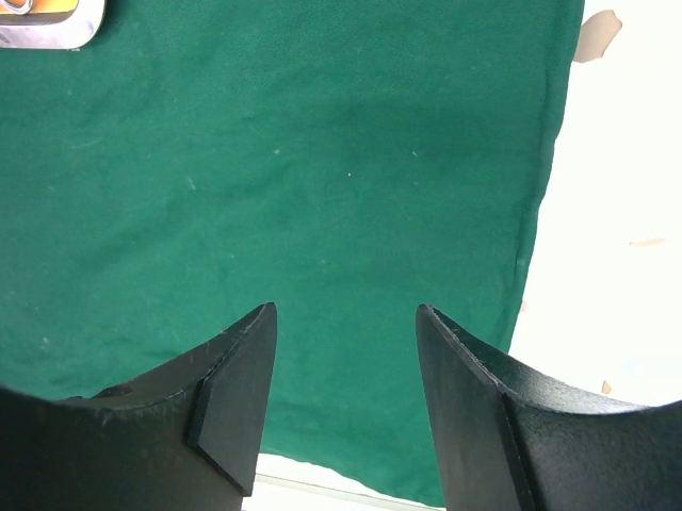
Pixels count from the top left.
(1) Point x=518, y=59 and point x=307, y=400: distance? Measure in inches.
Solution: 10 inches
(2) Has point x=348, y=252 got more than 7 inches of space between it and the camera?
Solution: yes
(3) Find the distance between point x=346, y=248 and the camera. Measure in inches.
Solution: 9 inches
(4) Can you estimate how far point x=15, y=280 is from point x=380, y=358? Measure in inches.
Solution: 12 inches
